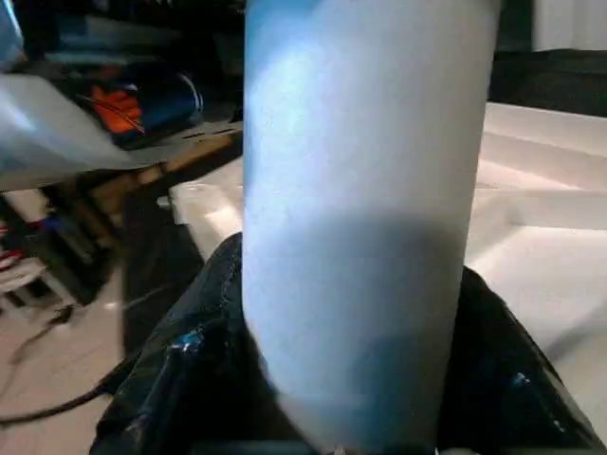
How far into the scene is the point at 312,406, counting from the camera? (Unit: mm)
72 mm.
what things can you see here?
i can see a big white cylinder, black gripper fingers, white trays, a dark cable on the floor side and some blurry clutter in the background.
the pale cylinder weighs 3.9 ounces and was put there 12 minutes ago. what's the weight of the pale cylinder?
3.9 ounces
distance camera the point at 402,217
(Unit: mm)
63 mm.
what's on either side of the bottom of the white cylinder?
there's a shiny black gripper finger on each side of it.
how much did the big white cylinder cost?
the photo can't tell me what it cost.
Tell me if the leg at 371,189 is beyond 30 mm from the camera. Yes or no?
Yes.
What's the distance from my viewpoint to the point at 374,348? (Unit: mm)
67 mm.
